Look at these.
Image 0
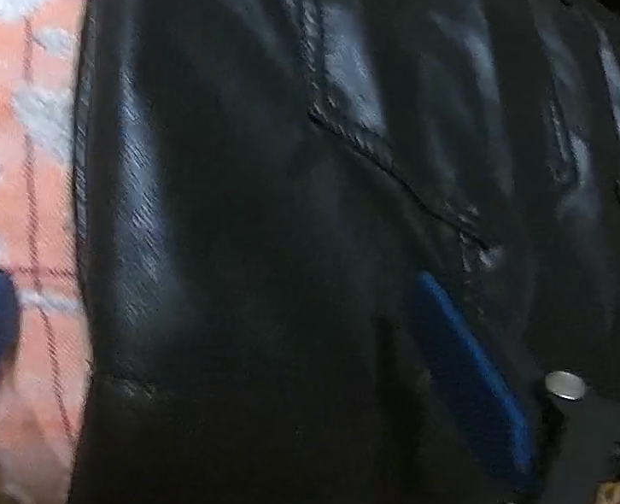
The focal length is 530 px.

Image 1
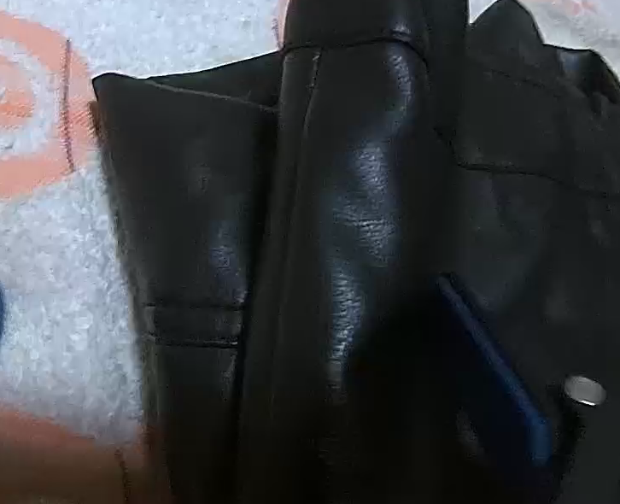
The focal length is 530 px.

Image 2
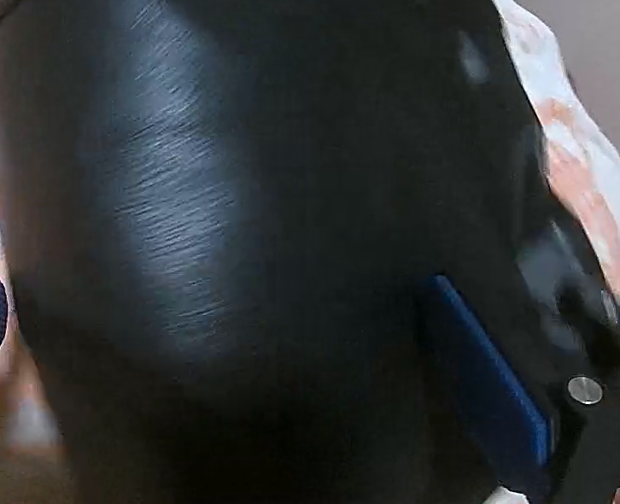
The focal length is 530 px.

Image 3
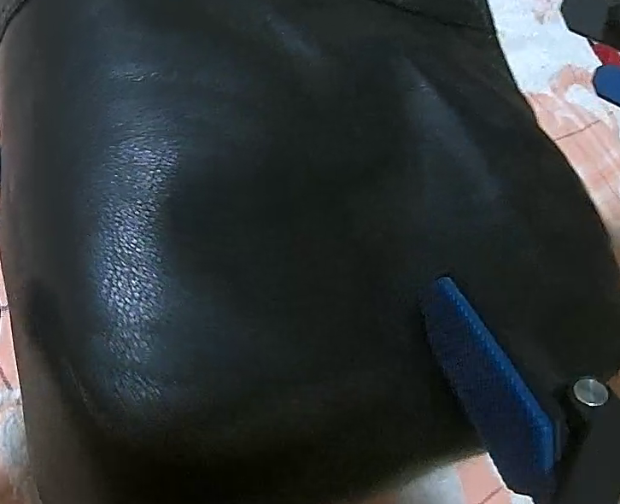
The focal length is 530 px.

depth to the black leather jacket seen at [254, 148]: 0.112 metres
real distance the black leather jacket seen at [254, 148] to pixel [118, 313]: 0.046 metres
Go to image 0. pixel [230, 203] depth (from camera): 0.129 metres
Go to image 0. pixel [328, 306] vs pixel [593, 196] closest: pixel [328, 306]
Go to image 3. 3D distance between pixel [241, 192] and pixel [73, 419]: 0.058 metres
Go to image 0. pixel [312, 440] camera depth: 0.124 metres
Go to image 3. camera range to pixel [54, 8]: 0.111 metres
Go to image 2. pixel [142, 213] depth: 0.090 metres
